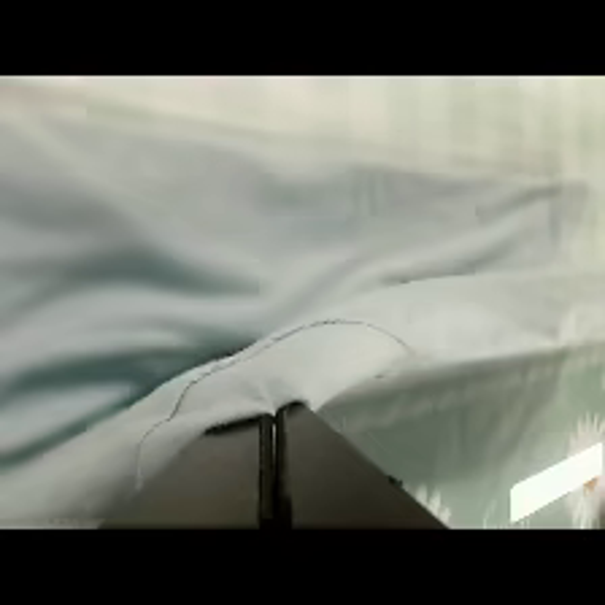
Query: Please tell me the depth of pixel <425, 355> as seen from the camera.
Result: 49.9 centimeters
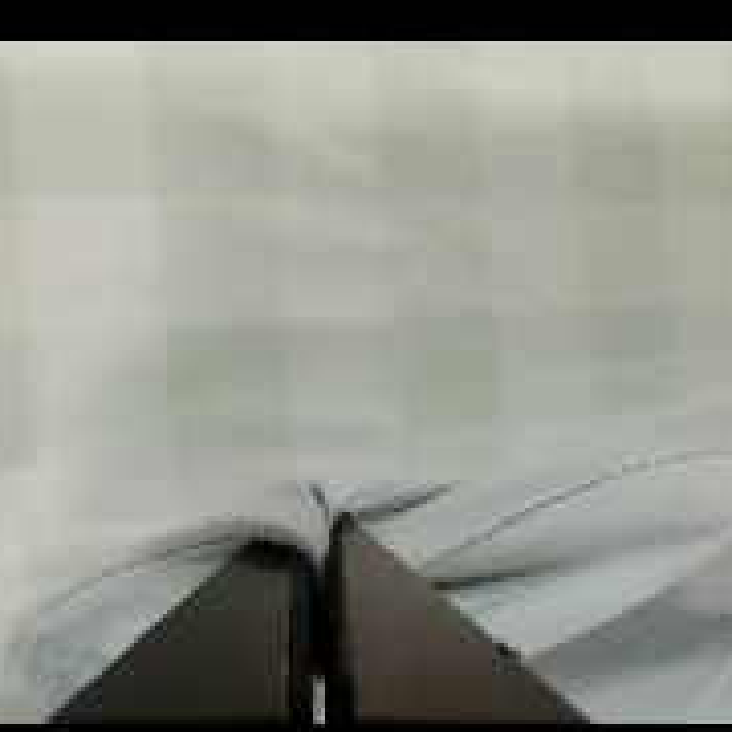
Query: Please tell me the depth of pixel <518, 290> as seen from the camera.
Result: 34.4 centimeters
